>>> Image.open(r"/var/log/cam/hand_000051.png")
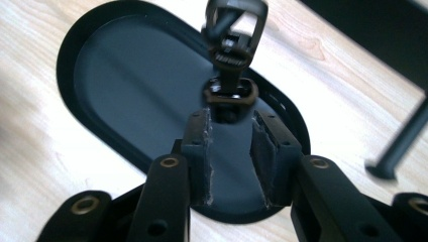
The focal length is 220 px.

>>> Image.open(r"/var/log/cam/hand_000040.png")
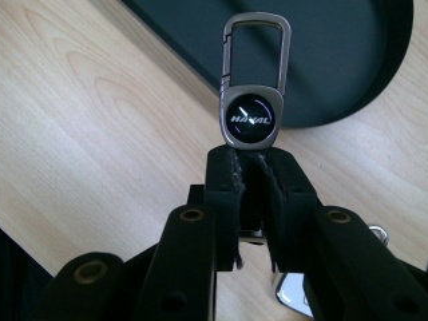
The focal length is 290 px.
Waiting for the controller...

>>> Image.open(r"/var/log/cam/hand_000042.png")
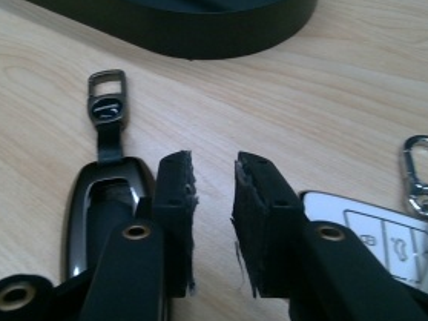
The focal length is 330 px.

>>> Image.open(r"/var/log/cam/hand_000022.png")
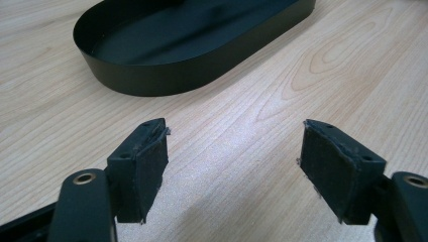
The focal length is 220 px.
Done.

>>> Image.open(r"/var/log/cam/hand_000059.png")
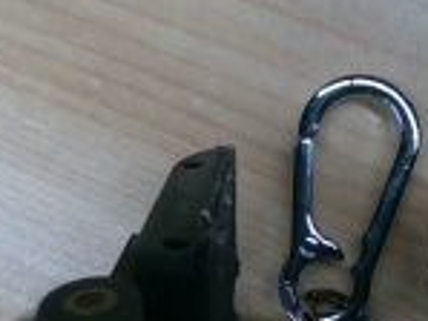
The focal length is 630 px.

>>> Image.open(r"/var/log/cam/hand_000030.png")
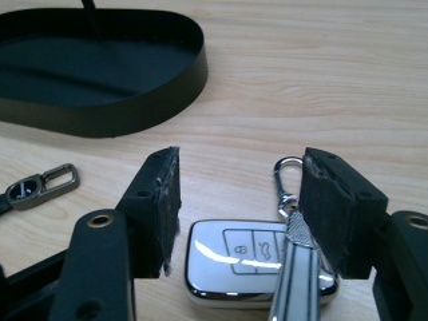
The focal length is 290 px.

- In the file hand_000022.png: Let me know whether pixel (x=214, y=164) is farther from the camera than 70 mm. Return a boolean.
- True
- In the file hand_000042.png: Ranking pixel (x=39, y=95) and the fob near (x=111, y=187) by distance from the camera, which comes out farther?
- Pixel (x=39, y=95) is the more distant one.
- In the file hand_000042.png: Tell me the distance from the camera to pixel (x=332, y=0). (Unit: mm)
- It's 233 mm away.
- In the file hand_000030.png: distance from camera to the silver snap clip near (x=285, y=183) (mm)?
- It's about 171 mm away.
